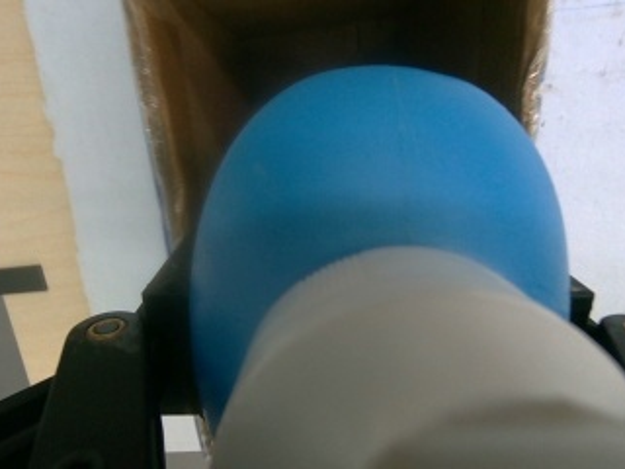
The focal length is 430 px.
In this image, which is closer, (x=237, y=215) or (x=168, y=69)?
(x=237, y=215)

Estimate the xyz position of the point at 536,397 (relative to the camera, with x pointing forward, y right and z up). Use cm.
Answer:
(5.2, 2.7, -2.0)

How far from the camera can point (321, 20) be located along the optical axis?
0.231 m

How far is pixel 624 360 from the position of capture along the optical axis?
7.6 cm

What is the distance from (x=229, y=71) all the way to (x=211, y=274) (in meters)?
0.140

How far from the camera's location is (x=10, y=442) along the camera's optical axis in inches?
2.93

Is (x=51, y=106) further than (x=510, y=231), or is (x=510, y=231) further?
(x=51, y=106)

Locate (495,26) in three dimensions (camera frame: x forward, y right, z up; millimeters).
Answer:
(121, 52, 59)

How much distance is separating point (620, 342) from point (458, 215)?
1.52 inches

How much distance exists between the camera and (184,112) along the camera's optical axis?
128 millimetres

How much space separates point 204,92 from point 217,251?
0.086m

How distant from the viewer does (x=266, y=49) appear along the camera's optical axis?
0.820ft

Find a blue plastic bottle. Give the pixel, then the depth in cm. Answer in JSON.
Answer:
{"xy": [377, 196], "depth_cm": 7.9}

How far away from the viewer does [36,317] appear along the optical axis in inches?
12.91

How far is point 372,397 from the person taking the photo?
52 millimetres

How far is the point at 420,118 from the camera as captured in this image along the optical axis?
84 millimetres

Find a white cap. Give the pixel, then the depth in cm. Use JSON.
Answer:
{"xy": [436, 382], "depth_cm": 5.3}

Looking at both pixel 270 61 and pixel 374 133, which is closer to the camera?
pixel 374 133
